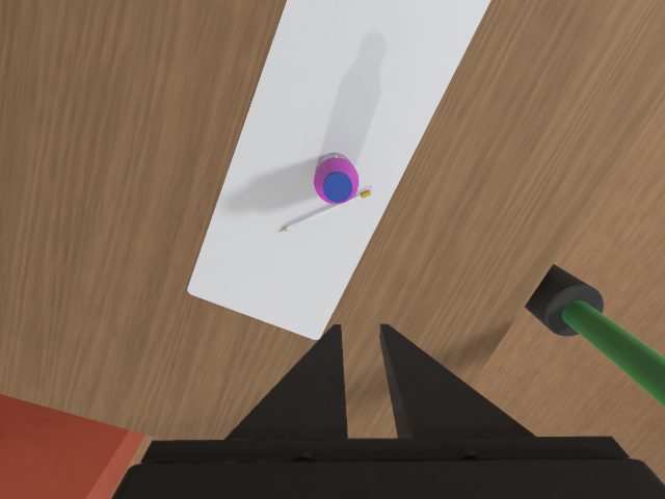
1. I'd like the distance from the camera to pixel x=456, y=306. Use millimeters.
552 millimeters.
2. Is the bottle at x=337, y=179 in front of pixel x=181, y=335, as seen from the camera? Write 1 for yes and 0 for no.
1
3. How far is pixel x=488, y=295 from me, looking through this camera? Use millimeters.
Its depth is about 547 millimeters.
4. What's the distance between pixel x=456, y=306 and the pencil at x=325, y=211? Use millimeters.
Straight line: 259 millimeters.
5. What's the camera depth reading for the pencil at x=325, y=211? Use millimeters.
The pencil at x=325, y=211 sits about 486 millimeters away.
6. How far back from the lens is pixel x=127, y=8? Use millimeters.
Estimated at 409 millimeters.
7. Distance from camera to pixel x=243, y=384: does it exceed 900 millimeters? Write 1 for yes and 0 for no.
0
8. What is the distance between the camera and pixel x=225, y=333? Use millimeters.
Around 558 millimeters.
